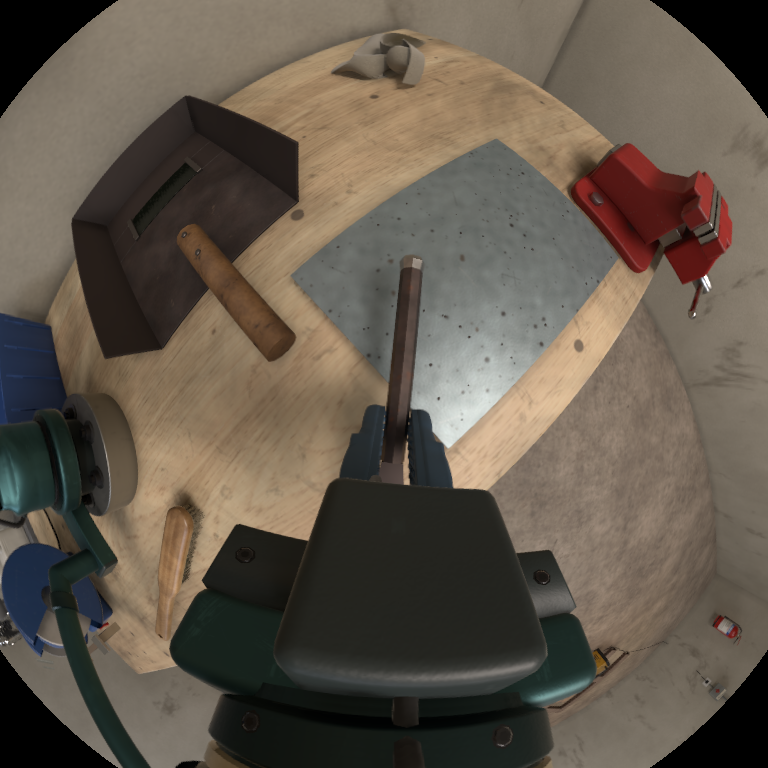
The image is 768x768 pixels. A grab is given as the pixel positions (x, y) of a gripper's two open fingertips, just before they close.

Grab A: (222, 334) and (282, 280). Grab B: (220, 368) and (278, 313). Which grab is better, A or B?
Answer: A

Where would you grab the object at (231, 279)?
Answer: [[214, 305], [251, 265]]

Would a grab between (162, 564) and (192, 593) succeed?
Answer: Yes

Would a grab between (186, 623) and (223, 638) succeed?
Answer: No

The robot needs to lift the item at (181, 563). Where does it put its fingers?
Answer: [[156, 559], [203, 596]]

